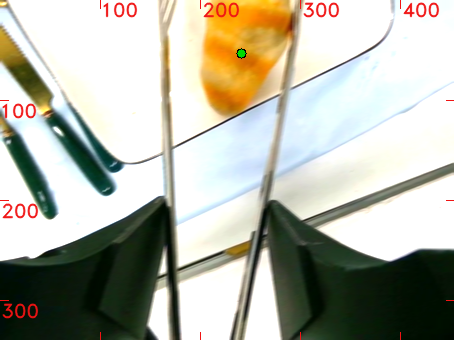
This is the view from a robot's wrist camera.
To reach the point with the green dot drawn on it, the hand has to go right.
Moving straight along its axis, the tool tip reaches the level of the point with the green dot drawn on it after 3.9 inches.
